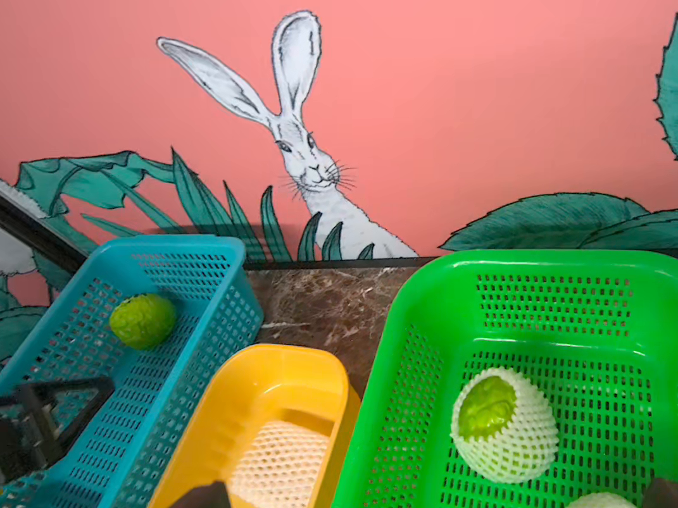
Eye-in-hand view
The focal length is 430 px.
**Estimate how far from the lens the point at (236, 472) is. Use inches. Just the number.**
16.9

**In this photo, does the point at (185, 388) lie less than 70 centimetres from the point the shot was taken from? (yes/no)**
Yes

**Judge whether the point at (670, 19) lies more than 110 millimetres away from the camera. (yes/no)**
Yes

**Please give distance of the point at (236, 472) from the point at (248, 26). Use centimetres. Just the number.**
37.9

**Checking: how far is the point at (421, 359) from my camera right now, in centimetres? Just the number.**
38.3

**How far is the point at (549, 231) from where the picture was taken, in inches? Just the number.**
17.5

